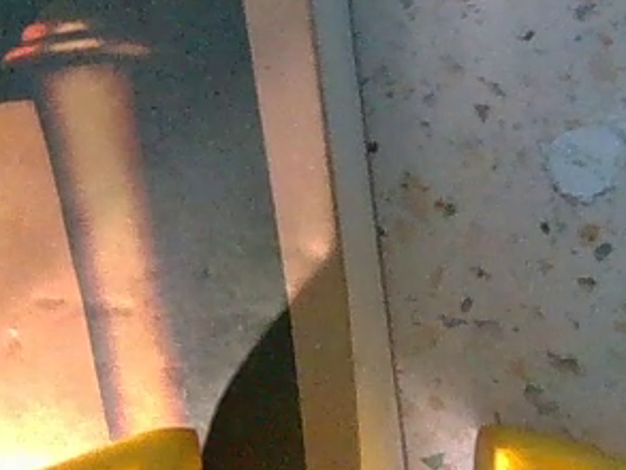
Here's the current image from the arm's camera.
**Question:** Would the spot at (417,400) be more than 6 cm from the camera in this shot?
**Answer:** yes

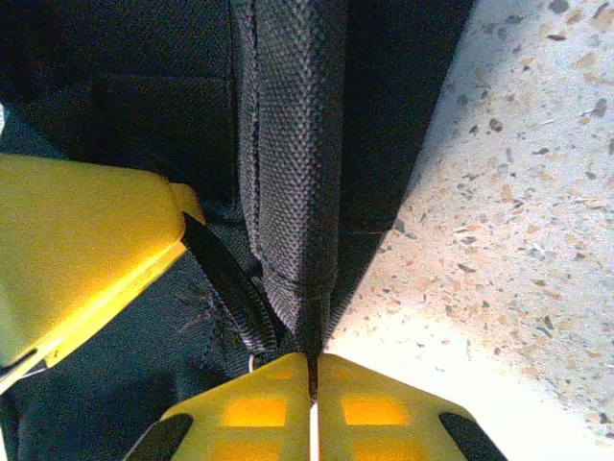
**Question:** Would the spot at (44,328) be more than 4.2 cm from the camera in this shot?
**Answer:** yes

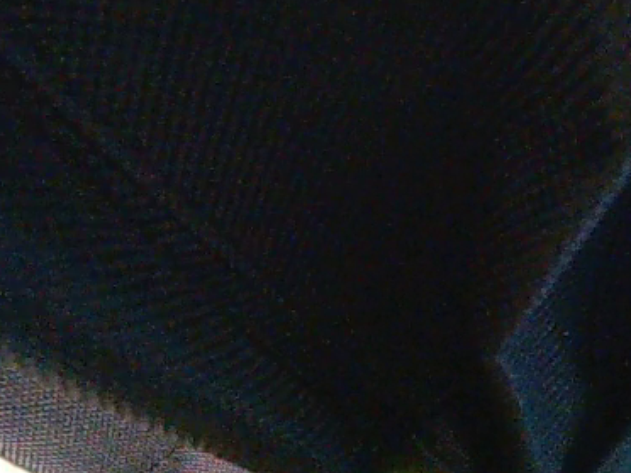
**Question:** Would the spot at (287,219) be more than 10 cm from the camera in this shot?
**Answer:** no

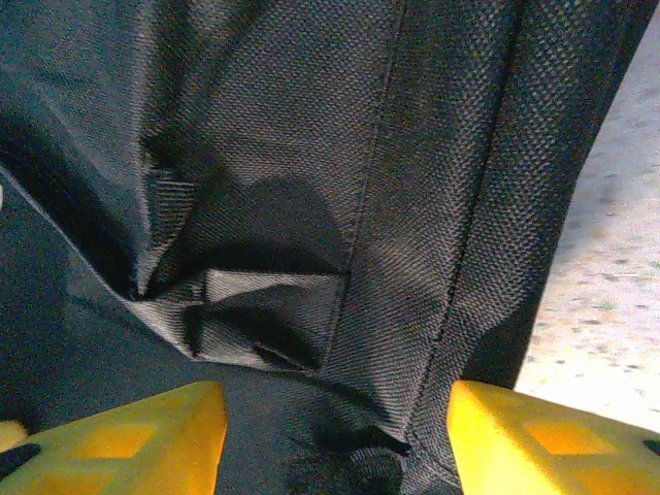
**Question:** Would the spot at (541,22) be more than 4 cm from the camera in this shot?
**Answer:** yes

